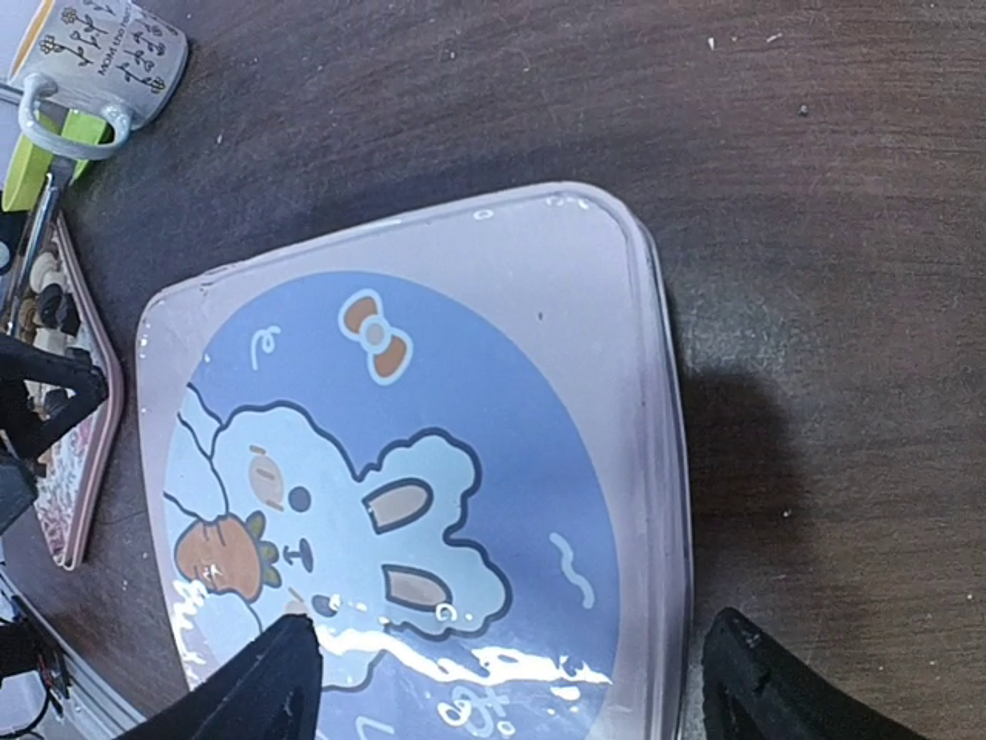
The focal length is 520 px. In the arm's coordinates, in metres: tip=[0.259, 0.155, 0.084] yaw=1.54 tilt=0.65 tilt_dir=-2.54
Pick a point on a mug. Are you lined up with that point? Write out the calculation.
Mug: pixel (103, 57)
Where the gripper would land, going straight down: (537, 620)
Offset right in the image ≈ -0.280 m
Offset up in the image ≈ 0.275 m
Image right, in the arm's axes = (cos(yaw), sin(yaw)) = (cos(1.54), sin(1.54)) = (0.031, 1.000)
Image up, in the arm's axes = (-sin(yaw), cos(yaw)) = (-1.000, 0.031)
Move = offset right × image right + offset up × image up = -0.280 × (0.031, 1.000) + 0.275 × (-1.000, 0.031) = (-0.284, -0.271) m
Goal = tip + move = (0.259, 0.155) + (-0.284, -0.271) = (-0.025, -0.116) m
Length of the move = √((-0.284)² + (-0.271)²) = 0.393 m
Lined up (within 0.02 m)? 0.393 ≥ 0.02, so no
